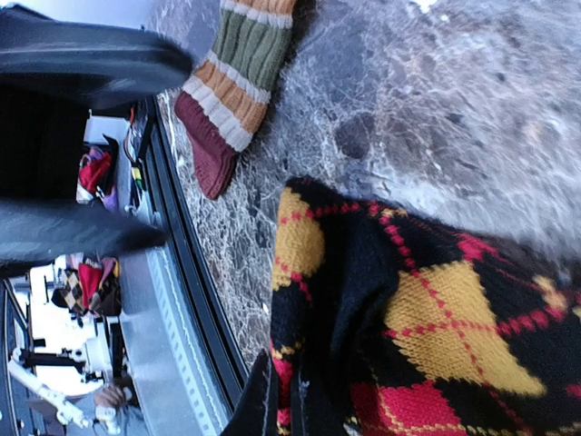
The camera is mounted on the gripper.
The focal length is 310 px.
Could you tell me how far apart the striped sock at (236, 63) and pixel (266, 270) really are? Use a full sentence. Answer: Pixel (266, 270) lies at a distance from the striped sock at (236, 63) of about 10.9 cm.
How far away does pixel (439, 137) sit from the point where this was shot? Use a full sentence. Answer: Pixel (439, 137) appears at a camera distance of 7.6 cm.
What depth does the camera see pixel (311, 392) at? Use a full sentence. Answer: Along the camera's viewing axis, pixel (311, 392) is 7.0 cm out.
Give the depth of the striped sock at (236, 63) relative to the camera. Use a full sentence. Answer: The depth of the striped sock at (236, 63) is 15.2 cm.
What distance is pixel (266, 270) from the camera at? Use a full sentence. Answer: The depth at pixel (266, 270) is 14.1 cm.
